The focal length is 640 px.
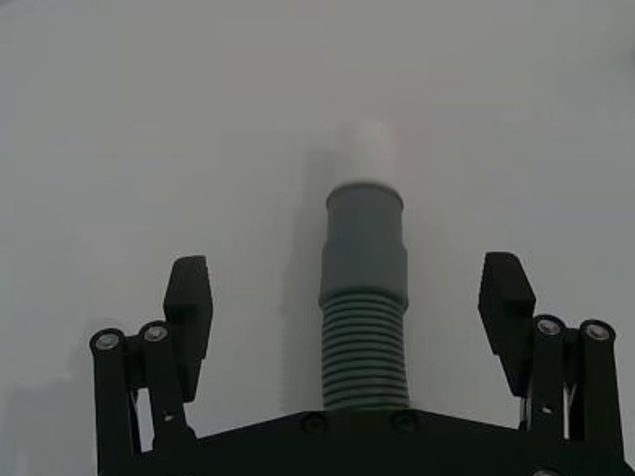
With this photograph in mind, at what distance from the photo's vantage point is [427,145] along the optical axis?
224mm

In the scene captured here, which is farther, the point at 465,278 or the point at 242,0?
the point at 242,0

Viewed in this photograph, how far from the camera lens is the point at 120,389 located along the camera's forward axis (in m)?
0.131

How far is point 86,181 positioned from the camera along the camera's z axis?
0.206 m

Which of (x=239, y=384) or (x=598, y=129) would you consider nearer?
(x=239, y=384)

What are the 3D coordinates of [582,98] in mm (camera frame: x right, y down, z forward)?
(103, -54, 244)

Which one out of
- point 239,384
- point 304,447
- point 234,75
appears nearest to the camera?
point 304,447

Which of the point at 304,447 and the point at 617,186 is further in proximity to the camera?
the point at 617,186

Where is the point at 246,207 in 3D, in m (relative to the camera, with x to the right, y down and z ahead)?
(-0.023, -0.010, 0.208)

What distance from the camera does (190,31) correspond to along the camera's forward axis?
9.56 inches

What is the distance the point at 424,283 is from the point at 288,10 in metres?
0.127

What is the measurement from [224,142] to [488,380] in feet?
0.374

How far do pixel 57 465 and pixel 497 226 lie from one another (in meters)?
0.147

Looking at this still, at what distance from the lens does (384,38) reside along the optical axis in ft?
0.817

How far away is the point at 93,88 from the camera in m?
0.225

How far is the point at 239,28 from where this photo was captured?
0.246m

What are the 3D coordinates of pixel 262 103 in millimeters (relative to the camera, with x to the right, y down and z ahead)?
(-20, -48, 227)

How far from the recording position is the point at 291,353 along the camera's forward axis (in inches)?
7.39

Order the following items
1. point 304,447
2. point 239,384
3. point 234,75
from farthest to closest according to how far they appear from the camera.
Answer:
point 234,75, point 239,384, point 304,447

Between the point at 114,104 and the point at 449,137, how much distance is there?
0.390ft

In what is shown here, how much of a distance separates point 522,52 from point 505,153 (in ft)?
0.176

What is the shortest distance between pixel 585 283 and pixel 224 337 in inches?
4.49

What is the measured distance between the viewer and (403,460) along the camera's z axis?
105 millimetres
